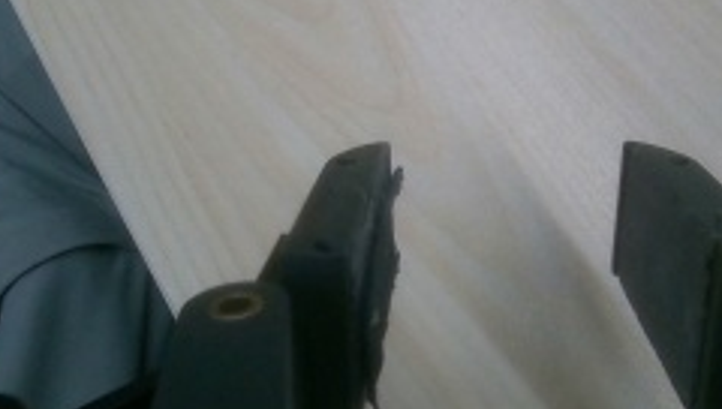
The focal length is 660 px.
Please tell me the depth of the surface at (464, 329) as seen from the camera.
Roughly 13.1 centimeters
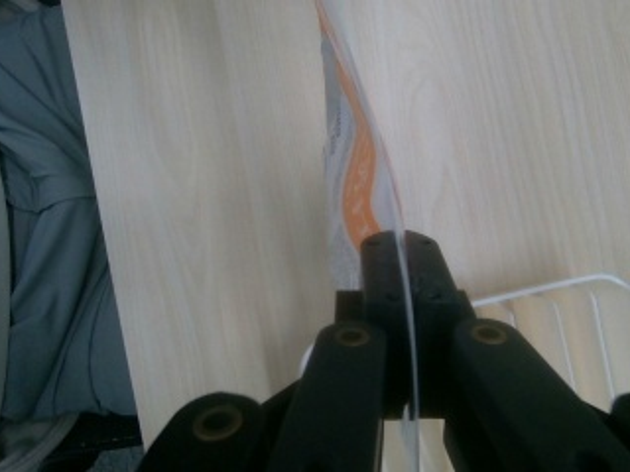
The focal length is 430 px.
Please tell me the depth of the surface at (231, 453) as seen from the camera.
Roughly 5.2 centimeters
